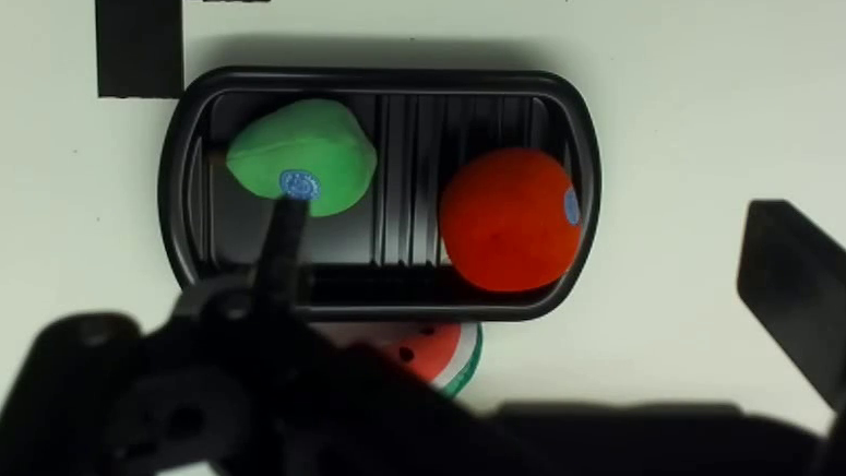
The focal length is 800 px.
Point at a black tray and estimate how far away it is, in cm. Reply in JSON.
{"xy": [374, 80], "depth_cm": 45.4}
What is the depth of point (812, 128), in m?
0.51
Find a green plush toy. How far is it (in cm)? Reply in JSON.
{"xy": [308, 155], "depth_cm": 42.5}
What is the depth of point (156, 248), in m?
0.50
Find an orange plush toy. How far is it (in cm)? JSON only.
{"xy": [509, 222], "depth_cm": 42.2}
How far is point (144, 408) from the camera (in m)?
0.11
